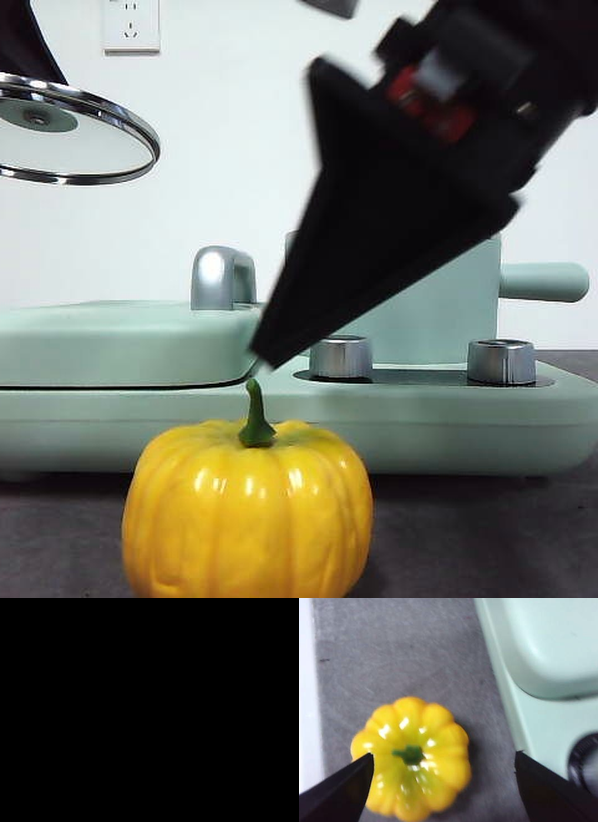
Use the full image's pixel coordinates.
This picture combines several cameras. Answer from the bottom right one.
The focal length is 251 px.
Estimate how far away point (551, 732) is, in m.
0.158
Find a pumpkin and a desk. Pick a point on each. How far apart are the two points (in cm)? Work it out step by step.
Pumpkin: pixel (410, 757), depth ≈ 15.6 cm
Desk: pixel (401, 640), depth ≈ 23.9 cm
Offset in the image plane ≈ 9.5 cm
Depth offset = 23.9 - 15.6 = 8.3 cm
Distance = √(offset in the image plane² + depth offset²) = √(9.5² + 8.3²) = 12.6 cm
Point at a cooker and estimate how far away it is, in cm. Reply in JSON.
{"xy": [594, 765], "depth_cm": 13.9}
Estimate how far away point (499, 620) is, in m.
0.166
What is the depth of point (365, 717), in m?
0.214
